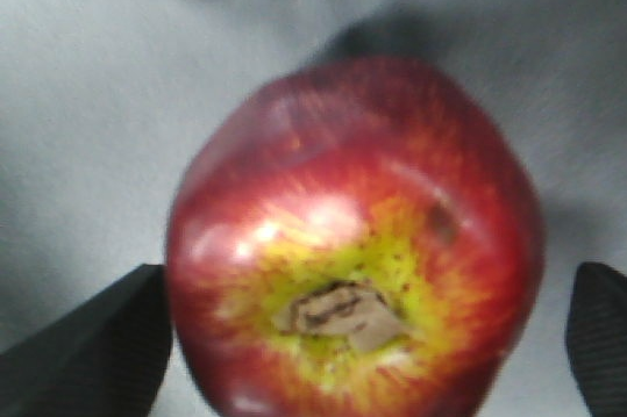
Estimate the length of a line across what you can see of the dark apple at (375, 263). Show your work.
Physical span ≈ 5.6 cm
Edges: (183, 183), (522, 324)
Apparent span = √((522 − 183)² + (324 − 183)²) = 367 px
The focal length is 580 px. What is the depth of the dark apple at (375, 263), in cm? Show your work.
Distance = focal length × physical span / apparent span = 580 × 5.6 / 367 = 8.9 cm
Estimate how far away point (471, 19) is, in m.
0.15
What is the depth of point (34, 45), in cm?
16.6
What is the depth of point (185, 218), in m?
0.09
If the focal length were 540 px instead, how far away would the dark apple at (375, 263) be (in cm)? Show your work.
Distance = focal length × physical span / apparent span = 540 × 5.6 / 367 = 8.2 cm
